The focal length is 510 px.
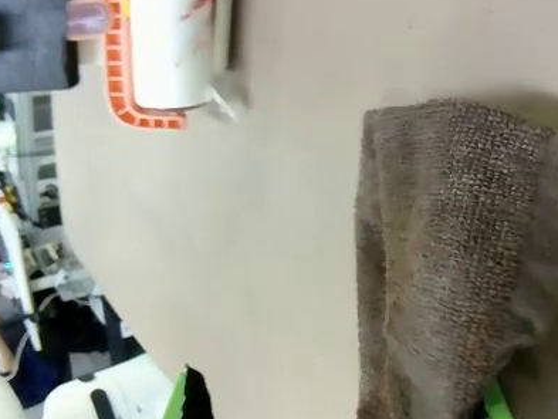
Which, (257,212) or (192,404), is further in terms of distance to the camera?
(257,212)

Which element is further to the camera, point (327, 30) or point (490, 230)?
point (327, 30)

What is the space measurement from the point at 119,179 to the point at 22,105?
58.23 inches

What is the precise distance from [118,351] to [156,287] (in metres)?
1.751

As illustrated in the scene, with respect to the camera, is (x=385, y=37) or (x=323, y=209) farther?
(x=323, y=209)

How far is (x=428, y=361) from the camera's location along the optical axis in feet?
0.461

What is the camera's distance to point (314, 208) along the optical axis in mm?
266

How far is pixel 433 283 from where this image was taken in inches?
5.45

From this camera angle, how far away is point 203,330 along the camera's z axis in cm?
40.9

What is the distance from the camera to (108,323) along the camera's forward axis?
213.4cm

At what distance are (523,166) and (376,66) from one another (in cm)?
10.6

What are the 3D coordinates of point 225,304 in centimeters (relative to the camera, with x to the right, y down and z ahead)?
(-3.9, 6.8, 37.0)

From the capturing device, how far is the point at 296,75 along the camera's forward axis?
0.257 meters

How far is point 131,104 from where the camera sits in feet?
0.956

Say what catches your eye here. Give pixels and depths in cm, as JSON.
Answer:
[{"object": "roller", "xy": [163, 12], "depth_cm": 25.8}]

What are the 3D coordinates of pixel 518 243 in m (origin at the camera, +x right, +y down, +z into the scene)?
(0.065, 0.009, 0.130)

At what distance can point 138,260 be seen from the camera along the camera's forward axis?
19.73 inches

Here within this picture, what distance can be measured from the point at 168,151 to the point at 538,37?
299 millimetres
